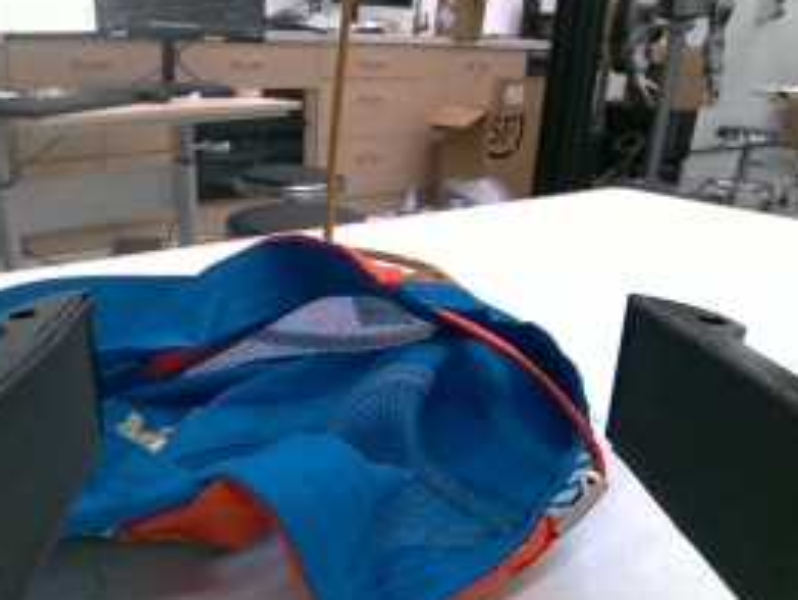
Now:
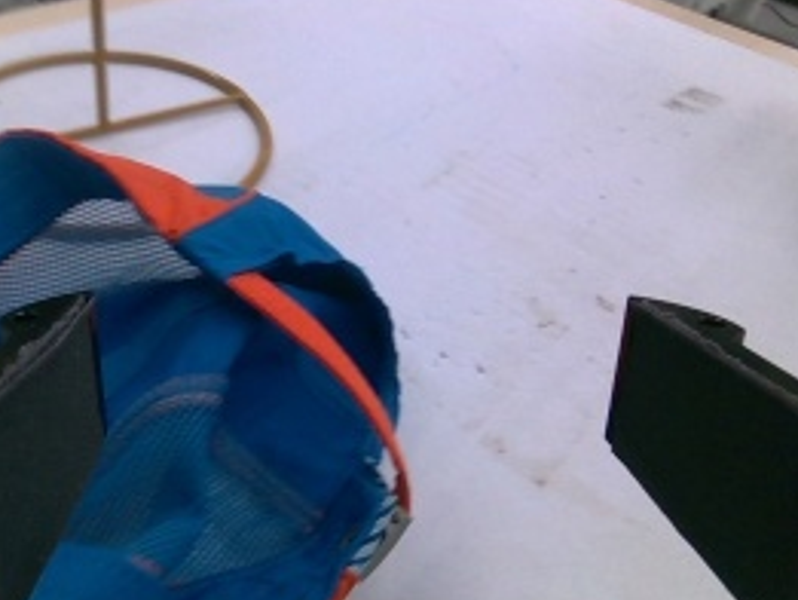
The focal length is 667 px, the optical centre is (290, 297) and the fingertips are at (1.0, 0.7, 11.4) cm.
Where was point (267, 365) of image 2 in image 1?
[463, 405]
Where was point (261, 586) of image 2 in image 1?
[460, 551]
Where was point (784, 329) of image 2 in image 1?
out of view
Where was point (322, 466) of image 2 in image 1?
[518, 494]
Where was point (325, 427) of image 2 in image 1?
[520, 471]
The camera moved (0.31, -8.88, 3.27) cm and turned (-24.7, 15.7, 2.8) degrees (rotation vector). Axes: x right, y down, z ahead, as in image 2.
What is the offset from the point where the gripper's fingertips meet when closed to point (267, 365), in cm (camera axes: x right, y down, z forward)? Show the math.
Same point in image 1: (463, 405)
Lens distortion: small
Corrected for the turn = (463, 405) rotated by (24.7, -15.7, -2.8) degrees = (274, 107)
Disparity in y = 107 − 365 = -258 px
Pixels from centre = 107 − 297 = -190 px
Depth = (focal length × move down − pixels from centre × move ahead) ÷ disparity = (667 × (-8.88) − (-190) × 3.27) ÷ (-258) = (-5922.96 − (-621.3)) ÷ (-258) = -5301.66 ÷ (-258) = 20.5 cm
Right of the camera = (x − centre x) × depth ÷ focal length = (267 − 290) × 20.5 ÷ 667 = -0.7 cm
Down from the camera = (y − centre y) × depth ÷ focal length = (365 − 297) × 20.5 ÷ 667 = 2.1 cm
From the fingertips = (right, down, depth) − fingertips = (-0.7, 2.1, 20.5) − (1.0, 0.7, 11.4) = (-1.7, 1.4, 9.1) cm
Is that point where the fingertips would close? no
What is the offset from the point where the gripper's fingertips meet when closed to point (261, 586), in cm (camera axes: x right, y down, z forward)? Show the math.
Same point in image 1: (460, 551)
Lens distortion: small
Corrected for the turn = (460, 551) rotated by (24.7, -15.7, -2.8) degrees = (271, 244)
Disparity in y = 244 − 586 = -342 px
Pixels from centre = 244 − 297 = -53 px
Depth = (focal length × move down − pixels from centre × move ahead) ÷ disparity = (667 × (-8.88) − (-53) × 3.27) ÷ (-342) = (-5922.96 − (-173.31)) ÷ (-342) = -5749.65 ÷ (-342) = 16.8 cm
Right of the camera = (x − centre x) × depth ÷ focal length = (261 − 290) × 16.8 ÷ 667 = -0.7 cm
Down from the camera = (y − centre y) × depth ÷ focal length = (586 − 297) × 16.8 ÷ 667 = 7.3 cm
From the fingertips = (right, down, depth) − fingertips = (-0.7, 7.3, 16.8) − (1.0, 0.7, 11.4) = (-1.7, 6.6, 5.4) cm
Is that point where the fingertips would close? no
